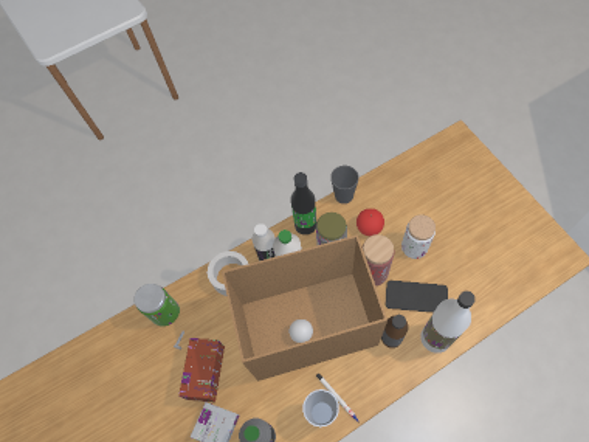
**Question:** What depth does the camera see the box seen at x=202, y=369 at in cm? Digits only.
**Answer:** 108.6

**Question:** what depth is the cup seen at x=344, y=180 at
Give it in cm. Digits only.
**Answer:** 133.0

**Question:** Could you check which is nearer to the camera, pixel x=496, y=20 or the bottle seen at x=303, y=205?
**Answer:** bottle seen at x=303, y=205

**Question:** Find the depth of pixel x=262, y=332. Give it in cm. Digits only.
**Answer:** 118.2

